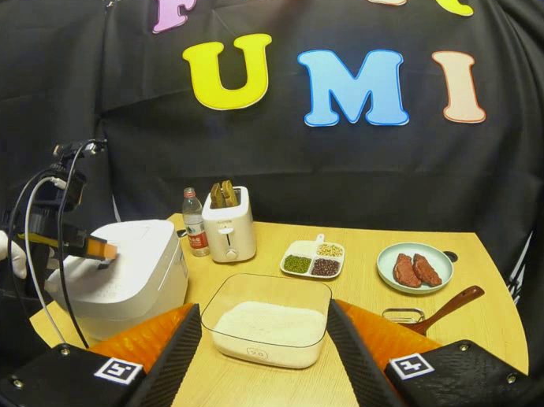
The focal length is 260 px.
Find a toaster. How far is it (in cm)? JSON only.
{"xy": [225, 220], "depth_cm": 60.1}
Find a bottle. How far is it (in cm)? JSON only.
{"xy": [191, 205], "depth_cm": 64.7}
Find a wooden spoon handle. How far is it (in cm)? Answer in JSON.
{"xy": [422, 327], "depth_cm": 27.3}
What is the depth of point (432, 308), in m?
0.397
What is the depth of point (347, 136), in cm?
75.1
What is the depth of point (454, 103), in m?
0.590
